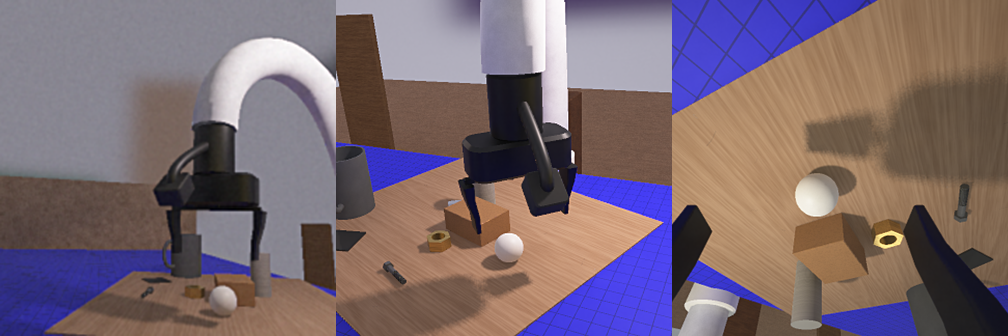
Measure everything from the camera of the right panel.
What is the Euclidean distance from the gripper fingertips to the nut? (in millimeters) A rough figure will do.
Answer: 154 mm.
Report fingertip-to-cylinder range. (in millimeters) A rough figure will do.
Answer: About 197 mm from the cylinder.
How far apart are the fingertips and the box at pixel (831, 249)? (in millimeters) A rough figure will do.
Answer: approx 123 mm
